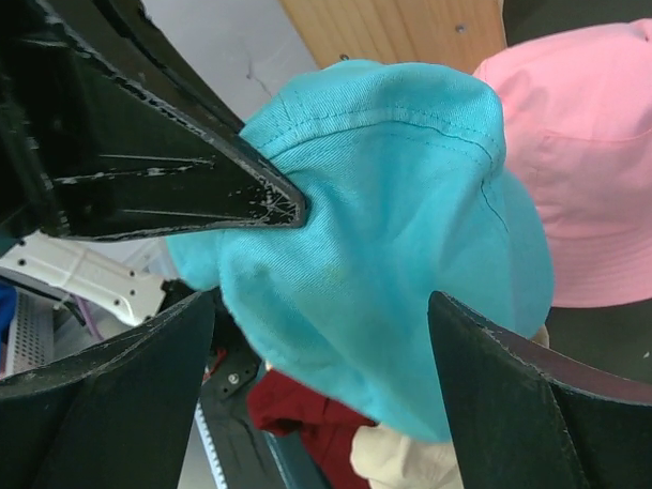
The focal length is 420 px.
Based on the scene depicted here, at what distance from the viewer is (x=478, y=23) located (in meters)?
0.39

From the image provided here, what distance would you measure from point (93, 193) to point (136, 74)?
1.75 inches

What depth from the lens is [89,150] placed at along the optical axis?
13.4 cm

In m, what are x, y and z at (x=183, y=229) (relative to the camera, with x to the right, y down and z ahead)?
(-0.050, -0.005, 0.148)

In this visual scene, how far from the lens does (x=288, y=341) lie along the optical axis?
0.16 metres

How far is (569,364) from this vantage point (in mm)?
85

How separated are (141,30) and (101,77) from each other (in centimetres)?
2.3

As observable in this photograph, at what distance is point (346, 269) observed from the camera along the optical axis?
14.7 centimetres

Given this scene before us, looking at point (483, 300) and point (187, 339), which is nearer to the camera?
point (187, 339)

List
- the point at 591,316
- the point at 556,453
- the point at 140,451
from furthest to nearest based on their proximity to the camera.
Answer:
the point at 591,316
the point at 140,451
the point at 556,453

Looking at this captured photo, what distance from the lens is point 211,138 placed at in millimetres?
131

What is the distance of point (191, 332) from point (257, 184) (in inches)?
2.03

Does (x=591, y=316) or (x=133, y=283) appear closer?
(x=591, y=316)

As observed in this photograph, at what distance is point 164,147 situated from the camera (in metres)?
0.13

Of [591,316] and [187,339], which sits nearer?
[187,339]

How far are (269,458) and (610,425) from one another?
520 mm

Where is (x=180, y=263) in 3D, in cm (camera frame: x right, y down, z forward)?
(-6.8, 0.9, 19.7)

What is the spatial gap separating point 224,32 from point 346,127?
2.123ft

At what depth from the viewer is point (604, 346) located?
401 millimetres

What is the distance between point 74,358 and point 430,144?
0.13m

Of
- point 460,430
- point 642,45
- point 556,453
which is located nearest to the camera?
point 556,453

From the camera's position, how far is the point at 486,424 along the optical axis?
9.6cm

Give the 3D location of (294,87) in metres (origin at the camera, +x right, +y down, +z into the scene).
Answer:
(-0.010, -0.053, 0.141)
